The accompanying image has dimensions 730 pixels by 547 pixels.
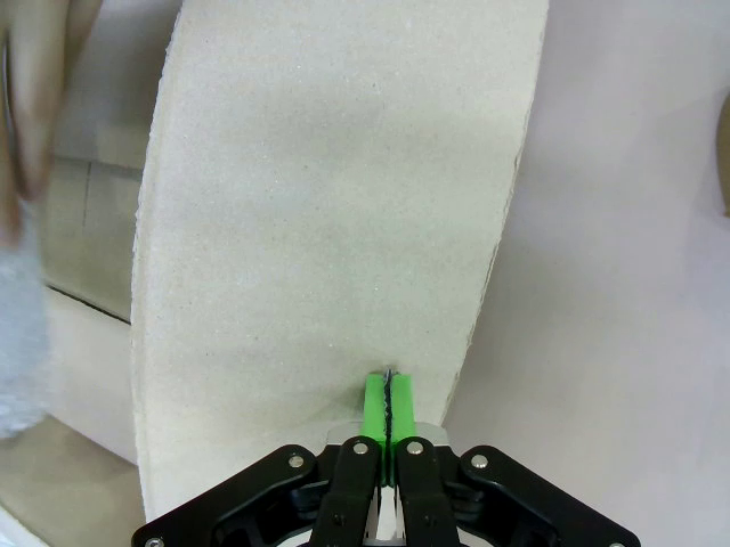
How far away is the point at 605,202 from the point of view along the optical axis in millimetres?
176

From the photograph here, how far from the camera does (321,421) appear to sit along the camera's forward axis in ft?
0.480

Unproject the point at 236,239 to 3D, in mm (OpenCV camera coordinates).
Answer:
(-39, -14, 121)

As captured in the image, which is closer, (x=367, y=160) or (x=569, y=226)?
(x=367, y=160)

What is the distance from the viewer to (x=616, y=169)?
0.563 feet

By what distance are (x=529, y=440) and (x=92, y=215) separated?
298mm

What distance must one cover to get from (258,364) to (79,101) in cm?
22.2

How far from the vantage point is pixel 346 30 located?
10.9 cm

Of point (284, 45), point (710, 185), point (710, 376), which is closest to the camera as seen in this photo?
point (284, 45)

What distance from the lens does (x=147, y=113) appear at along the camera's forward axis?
20.0cm

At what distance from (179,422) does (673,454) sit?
281mm

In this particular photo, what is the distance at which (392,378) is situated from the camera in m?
0.138

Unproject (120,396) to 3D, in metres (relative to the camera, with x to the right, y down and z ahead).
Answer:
(-0.174, 0.079, 0.249)

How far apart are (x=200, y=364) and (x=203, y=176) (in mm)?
62

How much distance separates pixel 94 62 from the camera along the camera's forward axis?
19.6cm

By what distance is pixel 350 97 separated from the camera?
116mm

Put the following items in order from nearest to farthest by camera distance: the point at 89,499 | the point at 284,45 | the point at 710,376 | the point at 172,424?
the point at 284,45 < the point at 172,424 < the point at 710,376 < the point at 89,499

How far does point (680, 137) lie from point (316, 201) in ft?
0.623

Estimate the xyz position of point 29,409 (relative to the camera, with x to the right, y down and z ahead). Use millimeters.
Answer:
(-301, 111, 267)

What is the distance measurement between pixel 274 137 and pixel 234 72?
2.4 centimetres

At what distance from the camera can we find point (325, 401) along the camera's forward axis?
144mm

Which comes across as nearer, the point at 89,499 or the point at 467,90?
the point at 467,90
